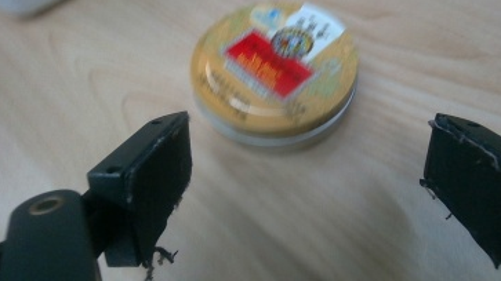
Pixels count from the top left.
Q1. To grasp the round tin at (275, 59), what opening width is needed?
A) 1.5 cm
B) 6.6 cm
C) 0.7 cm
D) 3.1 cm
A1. B

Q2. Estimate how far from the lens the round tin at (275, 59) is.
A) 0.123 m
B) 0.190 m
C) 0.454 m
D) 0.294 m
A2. A

